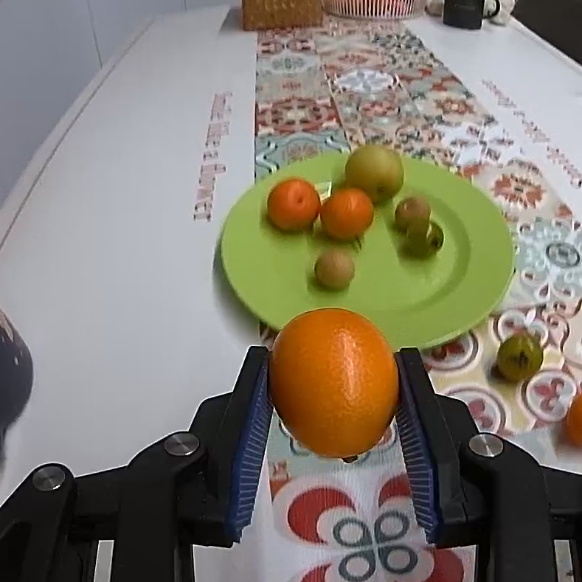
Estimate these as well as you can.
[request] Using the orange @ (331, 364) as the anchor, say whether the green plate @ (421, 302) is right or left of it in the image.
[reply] right
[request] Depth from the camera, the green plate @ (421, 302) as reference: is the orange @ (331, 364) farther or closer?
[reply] closer
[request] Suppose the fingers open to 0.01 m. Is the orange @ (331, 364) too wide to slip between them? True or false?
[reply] true
